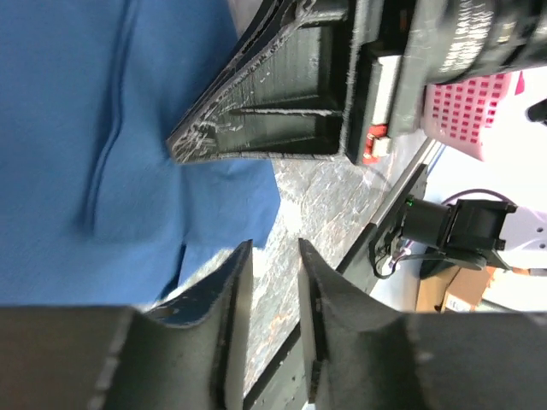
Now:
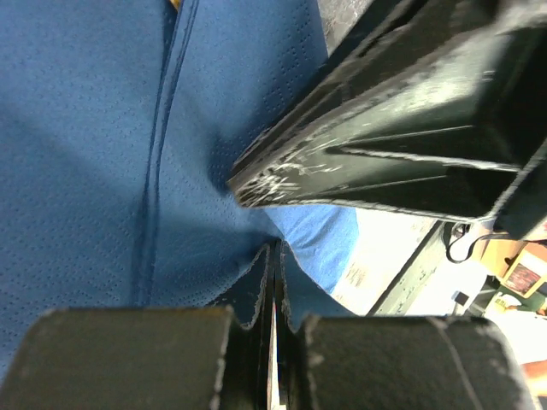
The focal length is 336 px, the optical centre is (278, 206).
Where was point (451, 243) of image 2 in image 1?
[376, 261]
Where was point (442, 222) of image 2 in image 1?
[365, 240]
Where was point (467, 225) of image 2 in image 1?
[389, 248]
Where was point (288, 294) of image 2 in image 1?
on the gripper
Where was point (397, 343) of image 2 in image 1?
on the gripper
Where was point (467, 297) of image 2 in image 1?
hidden
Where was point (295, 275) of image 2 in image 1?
on the gripper
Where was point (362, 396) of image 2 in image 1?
on the gripper
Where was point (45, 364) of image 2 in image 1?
on the gripper
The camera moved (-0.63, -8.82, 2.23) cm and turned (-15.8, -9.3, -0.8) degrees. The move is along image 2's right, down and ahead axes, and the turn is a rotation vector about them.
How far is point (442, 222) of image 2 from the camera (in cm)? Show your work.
Match in image 1: (365, 240)
Lens distortion: small
Corrected for the turn = (365, 240) rotated by (15.8, 9.3, 0.8) degrees = (428, 147)
Parallax in y = 147 - 222 = -75 px
Pixels from centre = 147 - 206 = -59 px
Depth = (focal length * move down - pixels from centre * move ahead) / parallax = (336 * (-8.82) - (-59) * 2.23) / (-75) = (-2963.52 - (-131.57)) / (-75) = -2831.95 / (-75) = 37.8 cm
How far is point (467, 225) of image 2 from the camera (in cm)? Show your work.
Match in image 1: (389, 248)
Lens distortion: small
Corrected for the turn = (389, 248) rotated by (15.8, 9.3, 0.8) degrees = (454, 156)
Parallax in y = 156 - 225 = -69 px
Pixels from centre = 156 - 206 = -50 px
Depth = (focal length * move down - pixels from centre * move ahead) / parallax = (336 * (-8.82) - (-50) * 2.23) / (-69) = (-2963.52 - (-111.5)) / (-69) = -2852.02 / (-69) = 41.3 cm
